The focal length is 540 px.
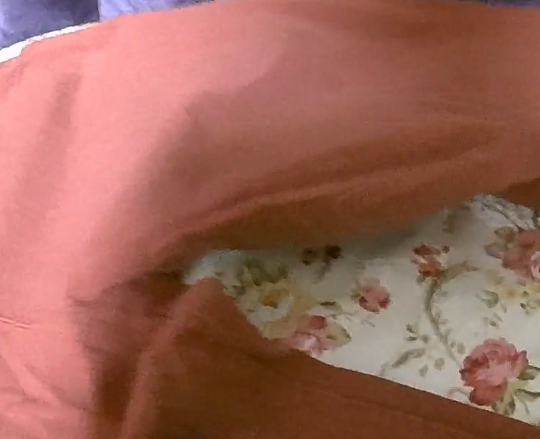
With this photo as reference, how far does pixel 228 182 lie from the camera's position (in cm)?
18.0

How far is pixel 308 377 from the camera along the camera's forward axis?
158mm

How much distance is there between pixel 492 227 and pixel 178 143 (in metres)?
0.124

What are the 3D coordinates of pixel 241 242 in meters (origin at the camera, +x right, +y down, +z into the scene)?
(-0.009, 0.007, 0.171)

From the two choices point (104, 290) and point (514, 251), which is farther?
point (514, 251)

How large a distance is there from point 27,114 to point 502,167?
0.768 ft

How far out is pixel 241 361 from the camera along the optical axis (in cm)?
15.4

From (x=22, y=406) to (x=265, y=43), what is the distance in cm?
19.3

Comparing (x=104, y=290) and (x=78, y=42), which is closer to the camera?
(x=104, y=290)

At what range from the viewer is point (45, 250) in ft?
0.630

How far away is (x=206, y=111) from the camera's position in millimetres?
215

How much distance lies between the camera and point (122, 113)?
238 mm

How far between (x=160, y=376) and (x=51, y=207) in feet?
0.331

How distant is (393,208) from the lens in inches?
6.68

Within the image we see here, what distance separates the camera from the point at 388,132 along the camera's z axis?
0.179 meters

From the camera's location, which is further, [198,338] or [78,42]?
[78,42]

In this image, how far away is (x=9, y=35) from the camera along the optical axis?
1.265 ft

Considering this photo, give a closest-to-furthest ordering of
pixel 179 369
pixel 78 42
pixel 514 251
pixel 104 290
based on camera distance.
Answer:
pixel 179 369 < pixel 104 290 < pixel 514 251 < pixel 78 42

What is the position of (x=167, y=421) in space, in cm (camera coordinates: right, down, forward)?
(-3.0, 5.4, 13.9)

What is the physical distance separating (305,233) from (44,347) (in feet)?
0.307

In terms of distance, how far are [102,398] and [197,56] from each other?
6.72 inches

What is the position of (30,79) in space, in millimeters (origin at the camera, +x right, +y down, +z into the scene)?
(-144, -89, 295)

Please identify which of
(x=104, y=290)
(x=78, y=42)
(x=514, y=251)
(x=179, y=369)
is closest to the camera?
(x=179, y=369)
